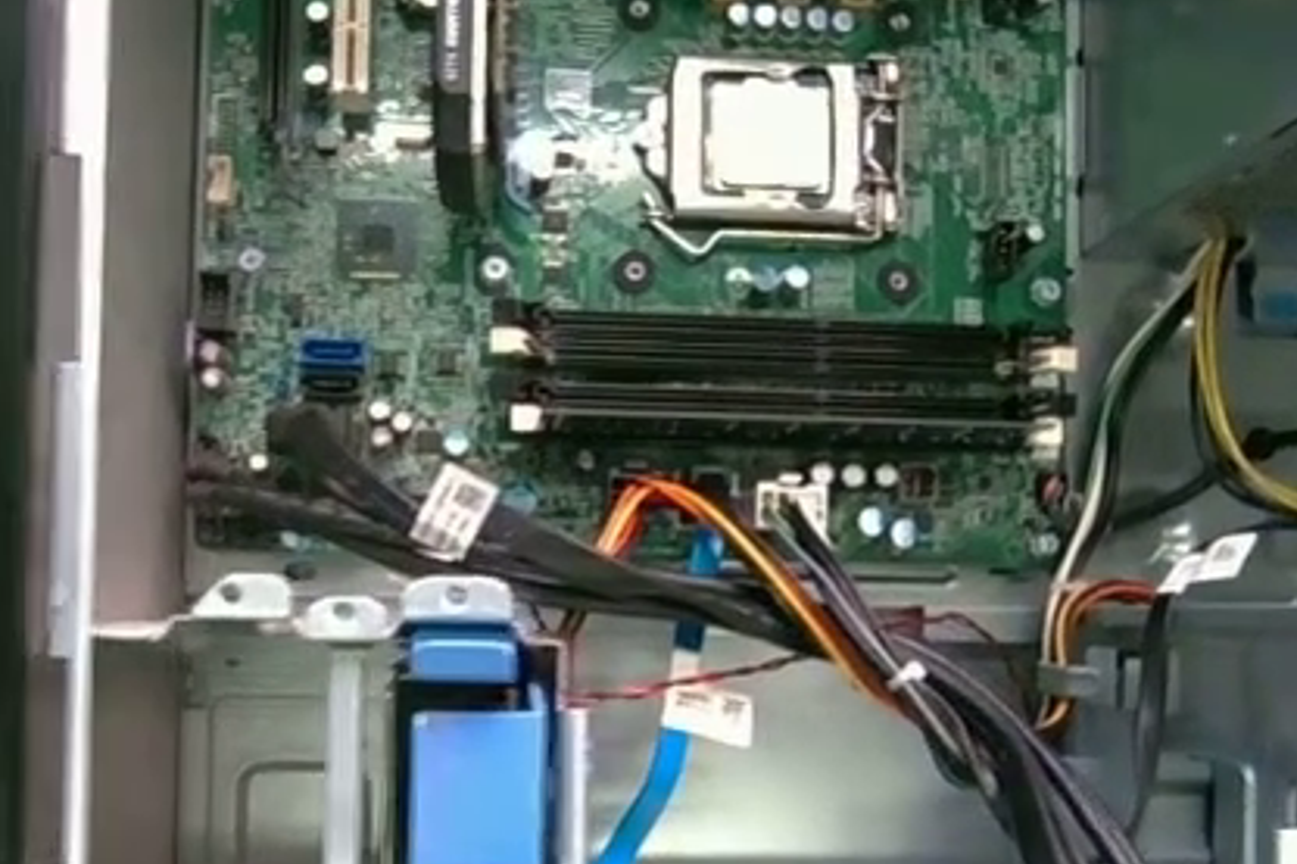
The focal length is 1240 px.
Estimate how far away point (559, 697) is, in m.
0.210
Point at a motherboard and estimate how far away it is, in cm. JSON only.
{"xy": [640, 151], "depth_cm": 34.3}
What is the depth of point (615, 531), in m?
0.302
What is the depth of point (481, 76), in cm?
27.2
